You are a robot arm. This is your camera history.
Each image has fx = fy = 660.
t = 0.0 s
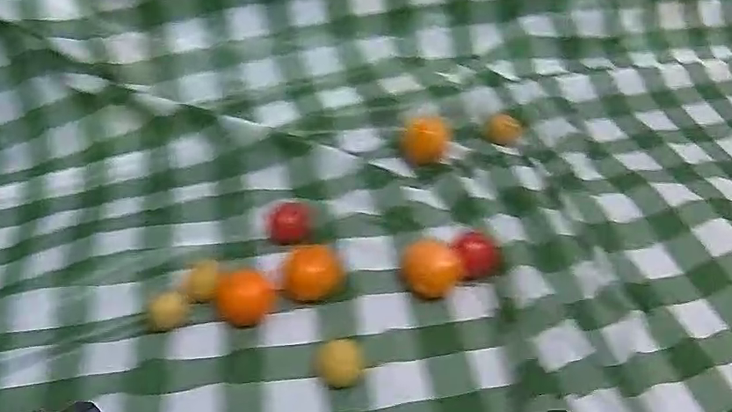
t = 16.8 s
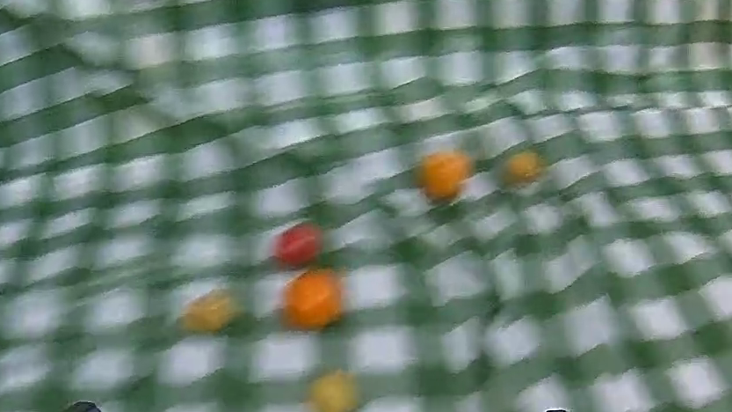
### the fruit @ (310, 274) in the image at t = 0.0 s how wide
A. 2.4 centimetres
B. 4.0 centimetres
B

